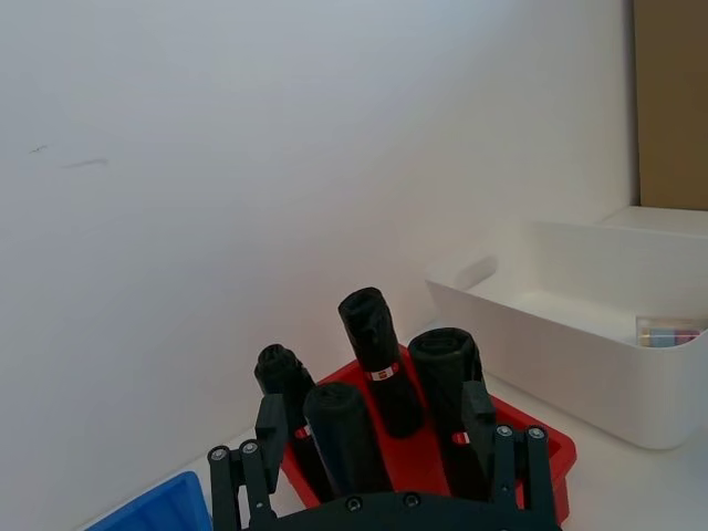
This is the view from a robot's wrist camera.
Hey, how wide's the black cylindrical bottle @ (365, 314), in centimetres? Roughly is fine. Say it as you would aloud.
Four centimetres.

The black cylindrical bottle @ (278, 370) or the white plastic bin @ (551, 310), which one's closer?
The black cylindrical bottle.

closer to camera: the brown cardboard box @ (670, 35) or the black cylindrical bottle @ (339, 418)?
The black cylindrical bottle.

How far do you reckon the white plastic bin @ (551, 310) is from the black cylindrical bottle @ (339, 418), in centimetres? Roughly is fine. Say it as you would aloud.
Forty-one centimetres.

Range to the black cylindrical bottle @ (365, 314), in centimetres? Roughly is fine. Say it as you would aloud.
Thirty-nine centimetres.

